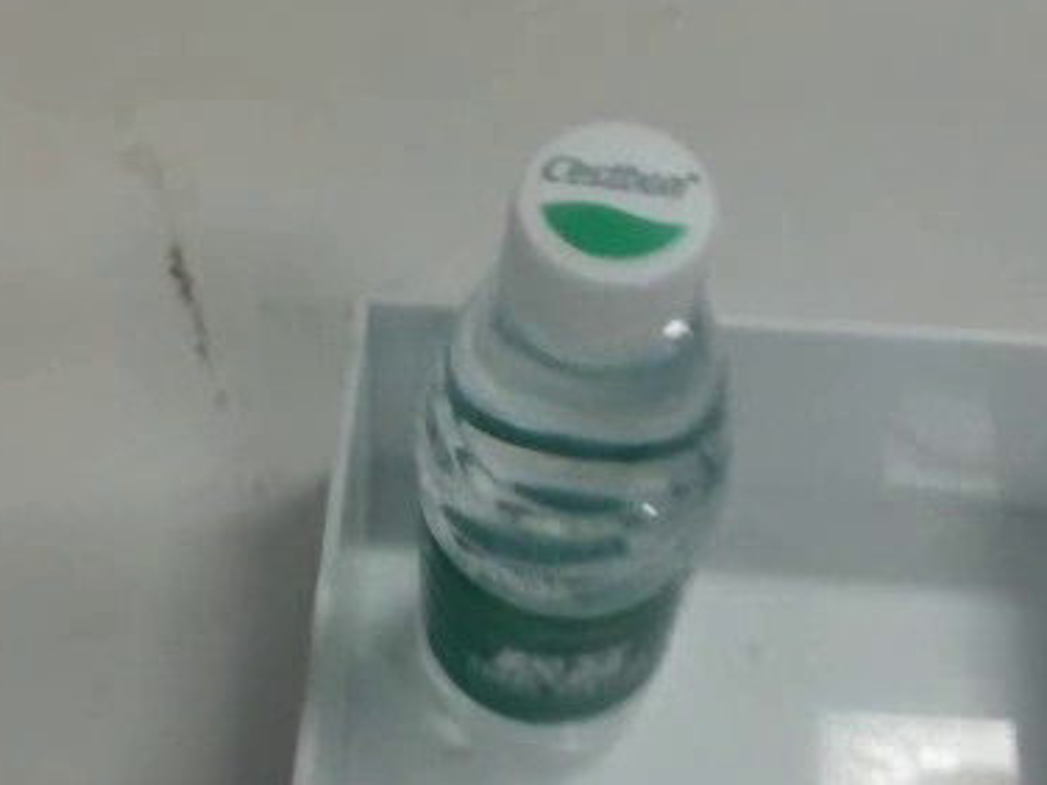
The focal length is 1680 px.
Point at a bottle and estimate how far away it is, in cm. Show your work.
Position in the image: (577, 407)
Opposite edges: (421, 428), (725, 428)
Apparent span = 725 - 421 = 304 px
Physical span: about 5.7 cm
Distance from the camera = focal length * physical span / apparent span = 1680 * 5.7 / 304 = 31.5 cm
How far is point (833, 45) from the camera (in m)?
0.501
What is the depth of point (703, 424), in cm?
31.2
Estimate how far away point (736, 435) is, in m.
0.417
